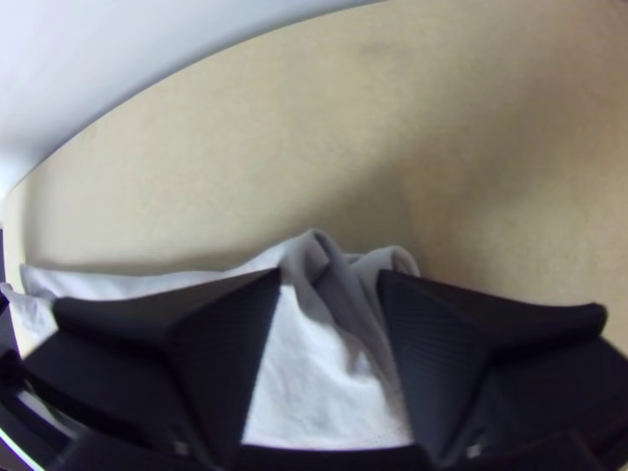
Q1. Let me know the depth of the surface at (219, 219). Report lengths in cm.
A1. 18.1 cm

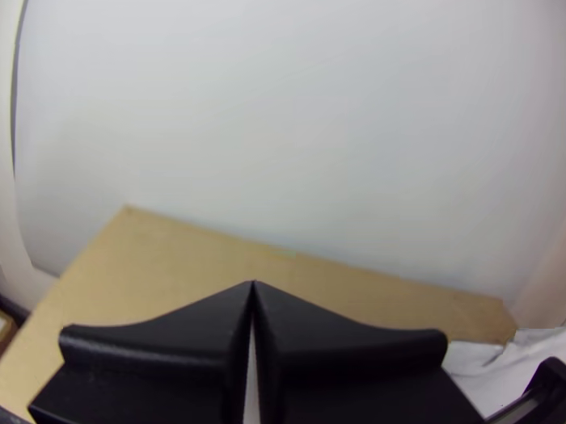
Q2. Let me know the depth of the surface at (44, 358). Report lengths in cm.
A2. 21.6 cm

